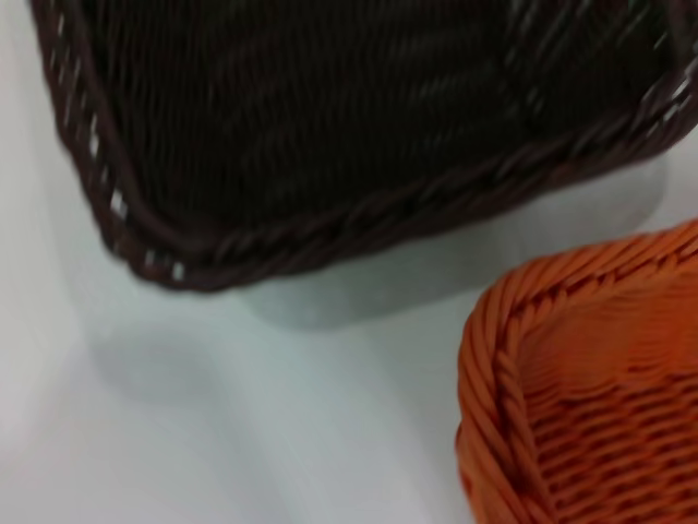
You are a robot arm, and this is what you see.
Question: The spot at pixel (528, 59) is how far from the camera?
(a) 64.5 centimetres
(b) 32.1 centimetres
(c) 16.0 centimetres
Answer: (b)

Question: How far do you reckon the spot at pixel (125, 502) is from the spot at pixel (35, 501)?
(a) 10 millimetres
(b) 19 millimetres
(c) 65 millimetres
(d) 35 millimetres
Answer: (d)

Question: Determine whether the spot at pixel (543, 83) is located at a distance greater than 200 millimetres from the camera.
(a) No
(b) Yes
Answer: (b)

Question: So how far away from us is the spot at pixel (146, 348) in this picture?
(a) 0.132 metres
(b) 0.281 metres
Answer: (b)

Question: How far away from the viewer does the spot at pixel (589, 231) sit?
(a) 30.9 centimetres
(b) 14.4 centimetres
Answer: (a)

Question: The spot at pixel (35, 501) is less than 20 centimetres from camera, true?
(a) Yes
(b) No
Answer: (b)

